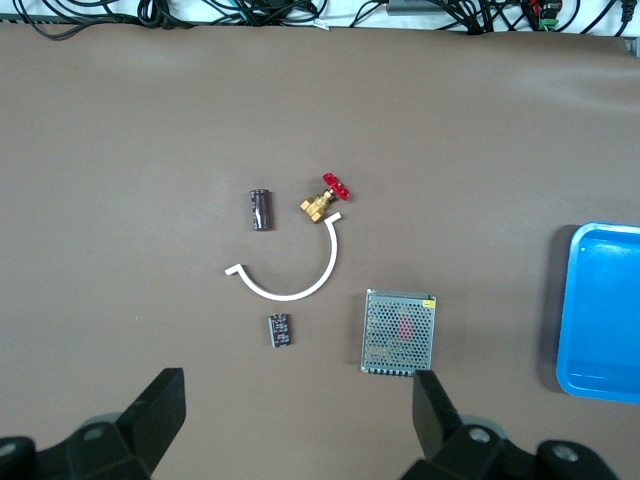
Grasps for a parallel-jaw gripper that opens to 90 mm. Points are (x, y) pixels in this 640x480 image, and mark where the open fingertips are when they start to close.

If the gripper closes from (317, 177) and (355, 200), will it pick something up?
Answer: Yes

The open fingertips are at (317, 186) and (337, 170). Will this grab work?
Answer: Yes

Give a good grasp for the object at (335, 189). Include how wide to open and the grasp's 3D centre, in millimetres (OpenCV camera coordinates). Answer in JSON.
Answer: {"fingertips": [[326, 197], [345, 180]], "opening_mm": 39, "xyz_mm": [20, -86, 607]}

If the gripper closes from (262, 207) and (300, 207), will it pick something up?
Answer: No

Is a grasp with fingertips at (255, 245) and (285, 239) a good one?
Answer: No

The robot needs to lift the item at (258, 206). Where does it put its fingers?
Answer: [[248, 211], [275, 209]]

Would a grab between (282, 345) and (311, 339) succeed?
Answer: No

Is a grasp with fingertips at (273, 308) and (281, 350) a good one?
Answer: Yes

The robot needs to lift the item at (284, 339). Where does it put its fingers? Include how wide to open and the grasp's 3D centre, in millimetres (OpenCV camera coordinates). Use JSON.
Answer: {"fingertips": [[266, 330], [295, 326]], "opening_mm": 47, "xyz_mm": [-66, 132, 610]}

